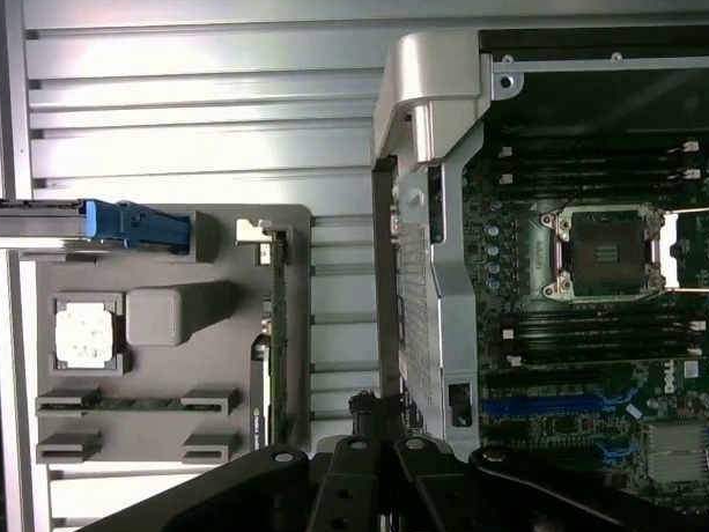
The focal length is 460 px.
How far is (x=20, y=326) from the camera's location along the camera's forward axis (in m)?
0.36

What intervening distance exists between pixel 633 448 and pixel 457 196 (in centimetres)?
26.8

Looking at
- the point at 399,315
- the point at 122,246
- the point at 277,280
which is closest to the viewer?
the point at 122,246

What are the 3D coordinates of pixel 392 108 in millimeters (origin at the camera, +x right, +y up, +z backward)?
(18, 75, -219)

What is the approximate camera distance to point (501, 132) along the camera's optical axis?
337mm

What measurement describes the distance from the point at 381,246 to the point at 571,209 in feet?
0.50

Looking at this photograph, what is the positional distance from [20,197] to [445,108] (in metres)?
0.35

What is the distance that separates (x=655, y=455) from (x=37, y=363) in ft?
1.63

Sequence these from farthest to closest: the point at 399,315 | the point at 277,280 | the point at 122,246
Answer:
1. the point at 399,315
2. the point at 277,280
3. the point at 122,246

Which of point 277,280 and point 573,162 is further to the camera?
point 573,162

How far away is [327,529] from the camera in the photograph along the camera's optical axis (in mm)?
71

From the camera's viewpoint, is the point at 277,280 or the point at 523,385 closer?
the point at 277,280

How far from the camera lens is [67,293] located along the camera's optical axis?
34.8 cm

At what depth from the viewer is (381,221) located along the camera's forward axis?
1.157 feet

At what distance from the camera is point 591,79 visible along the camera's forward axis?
0.716 feet

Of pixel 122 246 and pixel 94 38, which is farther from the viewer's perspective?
pixel 94 38

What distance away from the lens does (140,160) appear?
36.8 cm

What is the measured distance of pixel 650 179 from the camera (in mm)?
353

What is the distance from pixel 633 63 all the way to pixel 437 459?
0.20m

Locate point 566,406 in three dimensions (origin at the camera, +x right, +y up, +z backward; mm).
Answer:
(166, -110, -354)

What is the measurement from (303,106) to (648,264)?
11.78 inches

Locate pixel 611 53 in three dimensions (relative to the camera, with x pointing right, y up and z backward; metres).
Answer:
(0.116, 0.096, -0.205)

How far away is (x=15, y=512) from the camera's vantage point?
0.37 meters
